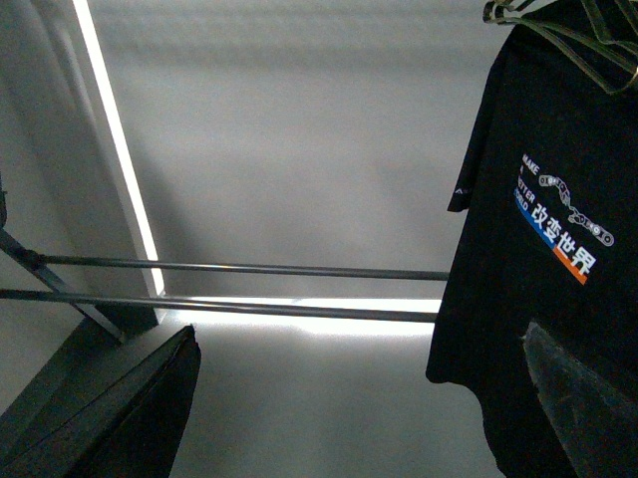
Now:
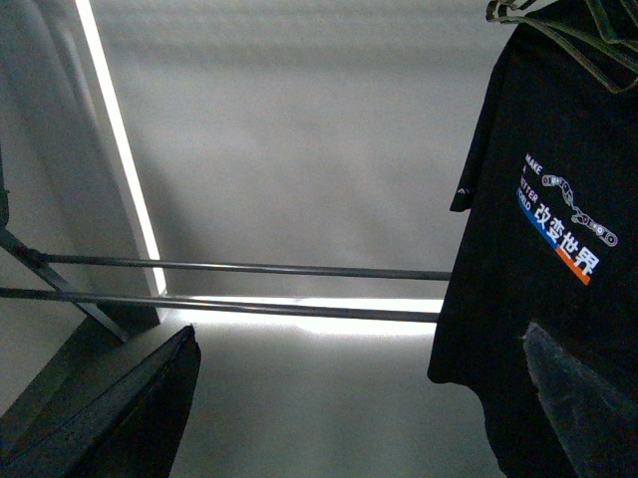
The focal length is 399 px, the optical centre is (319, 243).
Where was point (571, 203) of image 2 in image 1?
[568, 203]
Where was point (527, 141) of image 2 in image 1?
[524, 142]
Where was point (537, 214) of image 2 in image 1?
[534, 214]
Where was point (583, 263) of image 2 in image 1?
[580, 263]
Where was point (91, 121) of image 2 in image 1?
[89, 122]
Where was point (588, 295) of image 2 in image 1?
[585, 294]
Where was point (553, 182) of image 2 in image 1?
[550, 182]
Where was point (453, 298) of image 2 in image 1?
[450, 298]
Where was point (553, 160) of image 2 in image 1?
[550, 161]
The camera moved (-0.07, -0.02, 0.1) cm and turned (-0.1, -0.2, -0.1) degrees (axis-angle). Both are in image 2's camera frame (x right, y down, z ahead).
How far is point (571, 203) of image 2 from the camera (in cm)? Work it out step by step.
In image 1: (568, 203)
Lens distortion: small
With the camera's turn undone = (568, 203) rotated by (0.1, 0.2, 0.1) degrees = (570, 203)
Shift in x = 570 − 571 = -1 px, too small to triangulate
Depth ≈ 50.2 cm
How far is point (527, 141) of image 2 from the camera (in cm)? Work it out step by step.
In image 1: (524, 142)
Lens distortion: small
With the camera's turn undone = (524, 142) rotated by (0.1, 0.2, 0.1) degrees = (526, 141)
Shift in x = 526 − 527 = -1 px, too small to triangulate
Depth ≈ 58.6 cm
